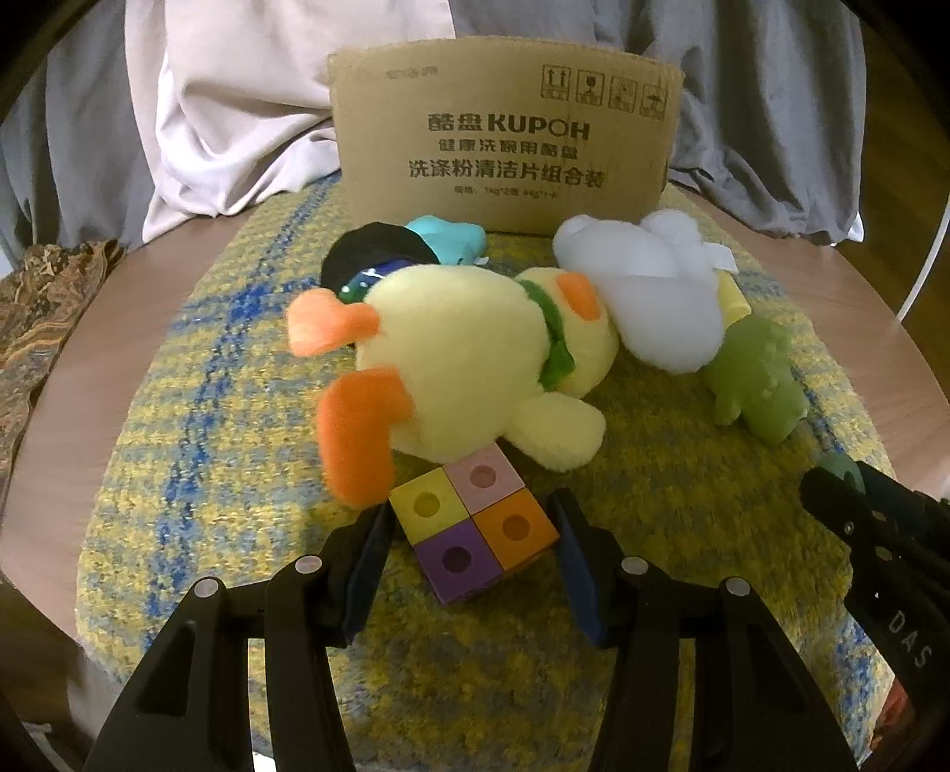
(1) The cardboard box at pixel (516, 135) needs to end up where the white plush toy at pixel (671, 261) is; how far left/right, up/down and forward/back should it go by the camera's axes? In mm, please.
Solution: 68 mm right / 103 mm down / 38 mm back.
(2) Down or up in the picture: which way must the four-coloured cube block at pixel (473, 524) go to end up at the cardboard box at pixel (516, 135)?
Solution: Up.
(3) Is the four-coloured cube block at pixel (473, 524) narrow enough for the robot's fingers, which open to 20 mm?
Solution: No.
(4) What depth direction, closer to the camera or farther from it, takes the four-coloured cube block at pixel (473, 524) to the cardboard box at pixel (516, 135)?
Solution: Farther.
(5) Which direction, right or left, gets the white plush toy over to the four-coloured cube block at pixel (473, 524)?
Solution: Left.
